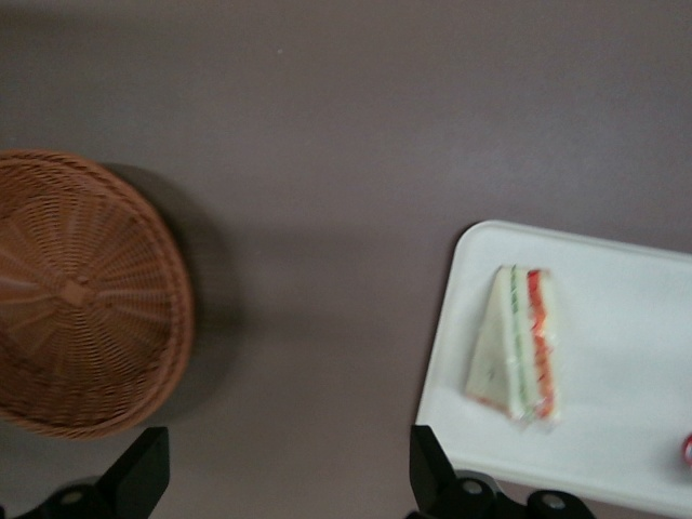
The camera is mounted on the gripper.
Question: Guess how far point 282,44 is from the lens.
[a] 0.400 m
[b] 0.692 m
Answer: [a]

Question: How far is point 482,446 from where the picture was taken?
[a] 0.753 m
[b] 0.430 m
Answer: [b]

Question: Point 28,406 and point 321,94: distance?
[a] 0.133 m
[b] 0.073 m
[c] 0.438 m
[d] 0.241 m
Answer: [c]

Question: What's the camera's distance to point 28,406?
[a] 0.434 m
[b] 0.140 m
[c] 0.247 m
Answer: [a]

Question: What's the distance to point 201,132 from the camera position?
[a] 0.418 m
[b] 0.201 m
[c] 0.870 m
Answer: [a]

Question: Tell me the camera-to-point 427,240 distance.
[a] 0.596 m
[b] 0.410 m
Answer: [b]

